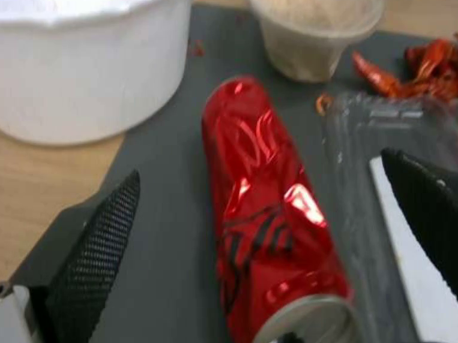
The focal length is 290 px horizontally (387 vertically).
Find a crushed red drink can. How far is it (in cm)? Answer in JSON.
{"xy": [286, 289], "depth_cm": 12.6}
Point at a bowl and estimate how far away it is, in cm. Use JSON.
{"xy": [317, 4], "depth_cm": 36.4}
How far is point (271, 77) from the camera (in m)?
0.323
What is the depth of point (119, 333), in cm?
16.0
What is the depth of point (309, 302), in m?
0.121
